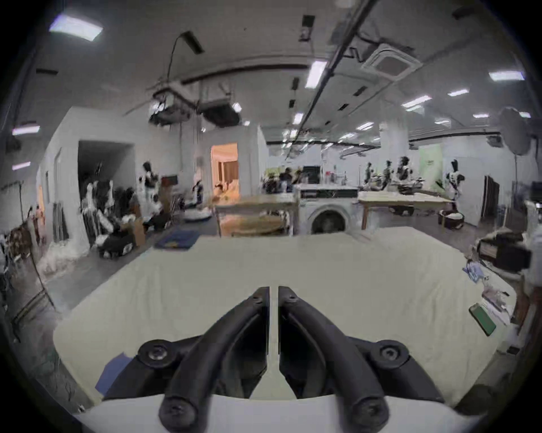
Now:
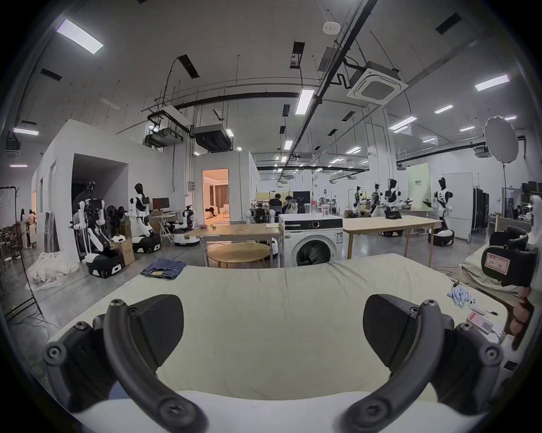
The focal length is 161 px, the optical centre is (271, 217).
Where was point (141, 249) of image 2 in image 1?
[151, 228]
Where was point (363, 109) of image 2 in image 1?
[375, 84]
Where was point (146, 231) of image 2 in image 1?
[156, 209]
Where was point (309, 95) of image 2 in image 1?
[321, 68]
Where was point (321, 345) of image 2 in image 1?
[348, 308]
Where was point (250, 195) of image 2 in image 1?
[260, 169]
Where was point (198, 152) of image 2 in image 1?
[206, 128]
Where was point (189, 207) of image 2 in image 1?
[199, 182]
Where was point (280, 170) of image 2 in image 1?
[289, 145]
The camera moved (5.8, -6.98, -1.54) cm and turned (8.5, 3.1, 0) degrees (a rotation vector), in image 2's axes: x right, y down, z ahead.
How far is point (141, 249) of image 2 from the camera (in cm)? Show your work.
In image 1: (151, 228)
Lens distortion: too large to triangulate
Estimated depth ≈ 268.3 cm
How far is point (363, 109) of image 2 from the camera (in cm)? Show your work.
In image 1: (375, 84)
Lens distortion: too large to triangulate
Estimated depth ≈ 543.6 cm
